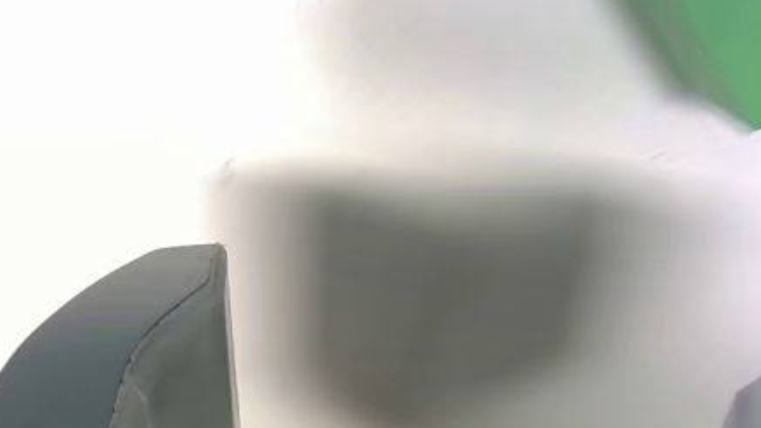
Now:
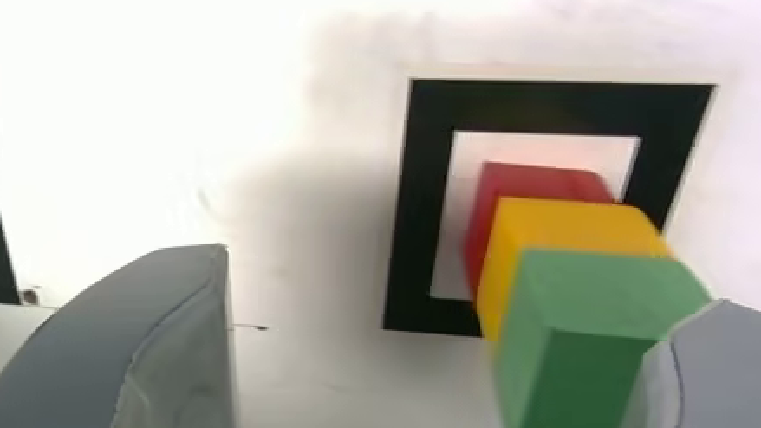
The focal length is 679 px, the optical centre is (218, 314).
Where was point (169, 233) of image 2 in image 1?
out of view
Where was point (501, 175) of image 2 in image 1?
out of view
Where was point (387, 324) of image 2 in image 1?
out of view
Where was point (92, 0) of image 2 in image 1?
out of view
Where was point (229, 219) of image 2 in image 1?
out of view
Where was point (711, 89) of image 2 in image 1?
out of view
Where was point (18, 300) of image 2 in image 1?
out of view
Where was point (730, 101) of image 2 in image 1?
out of view
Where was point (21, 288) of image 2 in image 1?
out of view
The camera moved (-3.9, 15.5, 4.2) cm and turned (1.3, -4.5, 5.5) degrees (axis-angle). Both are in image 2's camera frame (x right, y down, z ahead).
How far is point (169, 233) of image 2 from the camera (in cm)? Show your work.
Same point in image 1: out of view, so can't triangulate
Depth: about 28.9 cm
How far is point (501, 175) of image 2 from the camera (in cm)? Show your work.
Same point in image 1: out of view, so can't triangulate
Depth: about 23.9 cm
